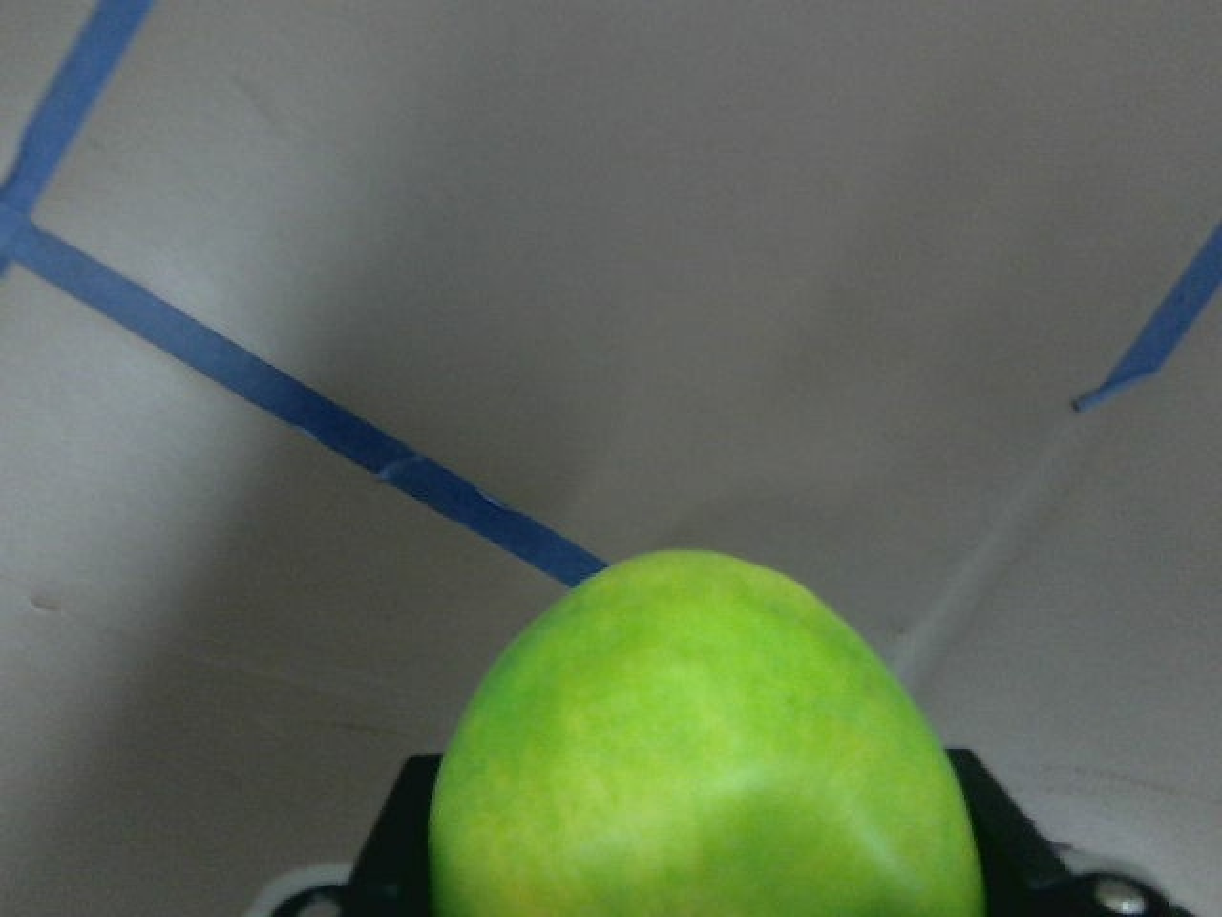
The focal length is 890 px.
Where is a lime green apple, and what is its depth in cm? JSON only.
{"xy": [690, 744], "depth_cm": 14.1}
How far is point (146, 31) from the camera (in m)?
0.17
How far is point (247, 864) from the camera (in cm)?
20.2
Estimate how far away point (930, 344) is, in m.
0.19
